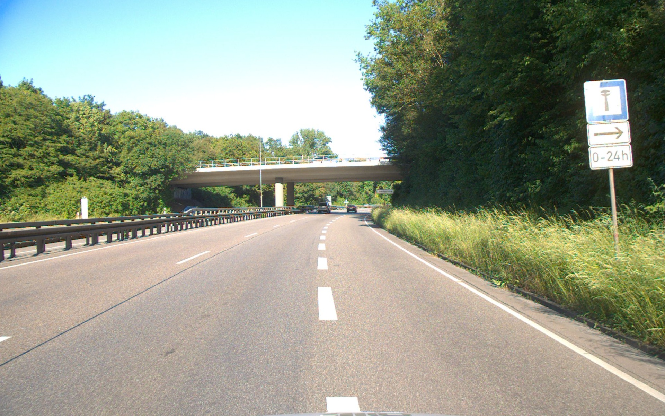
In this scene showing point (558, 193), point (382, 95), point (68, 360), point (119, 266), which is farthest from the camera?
point (382, 95)

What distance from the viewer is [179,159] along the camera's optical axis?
77.8m

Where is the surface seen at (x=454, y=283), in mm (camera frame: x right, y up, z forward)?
(2326, -1497, 11200)

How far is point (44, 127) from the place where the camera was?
65869 millimetres

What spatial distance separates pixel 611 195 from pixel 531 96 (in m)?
6.24

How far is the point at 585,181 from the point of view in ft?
50.7

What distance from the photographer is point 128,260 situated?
1451cm

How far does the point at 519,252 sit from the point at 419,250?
8789 mm

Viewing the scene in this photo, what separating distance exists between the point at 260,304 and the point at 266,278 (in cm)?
273

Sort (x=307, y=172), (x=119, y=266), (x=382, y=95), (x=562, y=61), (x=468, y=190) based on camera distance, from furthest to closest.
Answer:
(x=307, y=172)
(x=382, y=95)
(x=468, y=190)
(x=562, y=61)
(x=119, y=266)

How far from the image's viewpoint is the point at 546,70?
57.0 ft

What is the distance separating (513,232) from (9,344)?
819 cm

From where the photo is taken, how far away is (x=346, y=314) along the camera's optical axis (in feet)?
25.7

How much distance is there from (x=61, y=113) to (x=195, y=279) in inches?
2586

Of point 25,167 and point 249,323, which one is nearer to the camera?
point 249,323

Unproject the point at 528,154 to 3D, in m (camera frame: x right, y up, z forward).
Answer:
(6.33, 1.58, 18.61)

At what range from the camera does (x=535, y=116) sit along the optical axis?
2048cm

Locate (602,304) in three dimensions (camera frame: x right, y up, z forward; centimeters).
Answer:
(363, -130, 768)

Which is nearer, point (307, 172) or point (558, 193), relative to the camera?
point (558, 193)

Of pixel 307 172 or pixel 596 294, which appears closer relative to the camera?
pixel 596 294

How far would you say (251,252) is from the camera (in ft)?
57.5

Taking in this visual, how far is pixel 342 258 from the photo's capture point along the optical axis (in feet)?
52.5

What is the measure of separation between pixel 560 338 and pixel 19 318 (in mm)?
6872
